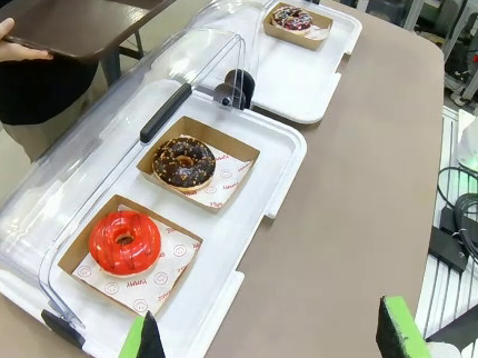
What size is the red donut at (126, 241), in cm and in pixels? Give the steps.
Actual span ≈ 8.9 cm
Opposite edges: (101, 265), (152, 220)
Span in the image = sqrt((152 - 101)^2 + (265 - 220)^2) = 68 px
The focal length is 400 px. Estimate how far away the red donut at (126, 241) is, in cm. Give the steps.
Distance from the camera = focal length * actual span / span in the image = 400 * 8.9 / 68 = 52.4 cm
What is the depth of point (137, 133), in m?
0.418
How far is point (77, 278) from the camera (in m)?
0.478
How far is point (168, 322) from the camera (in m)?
0.468
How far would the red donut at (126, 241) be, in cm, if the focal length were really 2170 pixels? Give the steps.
Distance from the camera = focal length * actual span / span in the image = 2170 * 8.9 / 68 = 284.0 cm
